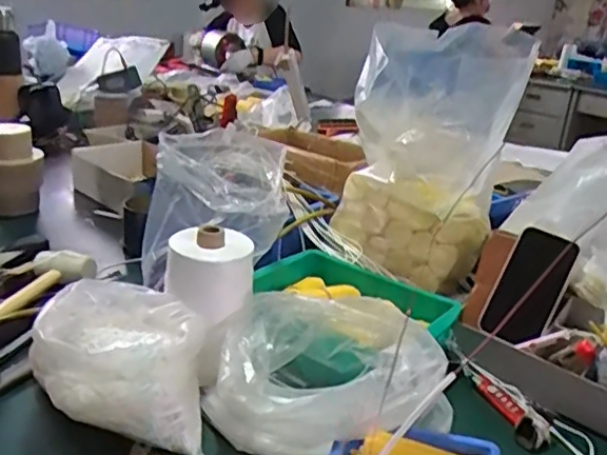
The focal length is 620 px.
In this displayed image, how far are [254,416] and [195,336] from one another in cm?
9.5

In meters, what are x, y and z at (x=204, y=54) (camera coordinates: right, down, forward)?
(-0.373, -0.656, 2.360)

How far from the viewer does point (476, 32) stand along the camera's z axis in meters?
0.876

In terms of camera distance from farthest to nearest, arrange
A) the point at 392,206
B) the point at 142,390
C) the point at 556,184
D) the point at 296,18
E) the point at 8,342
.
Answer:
1. the point at 296,18
2. the point at 392,206
3. the point at 556,184
4. the point at 8,342
5. the point at 142,390

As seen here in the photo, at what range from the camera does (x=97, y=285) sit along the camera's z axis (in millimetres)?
675

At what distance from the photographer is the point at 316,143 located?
3.887 ft

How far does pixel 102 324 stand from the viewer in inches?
25.55

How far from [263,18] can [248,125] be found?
1019mm

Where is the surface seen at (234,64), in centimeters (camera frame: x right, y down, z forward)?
(-26.1, -61.7, 236.2)

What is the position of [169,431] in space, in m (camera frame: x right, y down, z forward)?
(-0.128, 0.194, 0.592)

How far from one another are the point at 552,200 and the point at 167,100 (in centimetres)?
106.0

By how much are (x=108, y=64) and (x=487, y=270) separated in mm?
1037

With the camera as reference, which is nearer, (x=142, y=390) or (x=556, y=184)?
(x=142, y=390)

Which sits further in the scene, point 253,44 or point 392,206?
point 253,44

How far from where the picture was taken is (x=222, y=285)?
666mm

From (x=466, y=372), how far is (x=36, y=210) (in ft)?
2.564

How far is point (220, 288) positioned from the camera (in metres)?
0.665

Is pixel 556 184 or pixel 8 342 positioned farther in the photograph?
pixel 556 184

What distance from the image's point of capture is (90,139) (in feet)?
4.340

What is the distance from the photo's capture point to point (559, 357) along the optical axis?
2.336ft

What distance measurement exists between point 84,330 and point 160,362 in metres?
0.111

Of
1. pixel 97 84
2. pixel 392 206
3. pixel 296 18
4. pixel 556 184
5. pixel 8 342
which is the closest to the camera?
pixel 8 342

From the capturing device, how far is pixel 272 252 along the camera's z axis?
0.897 meters
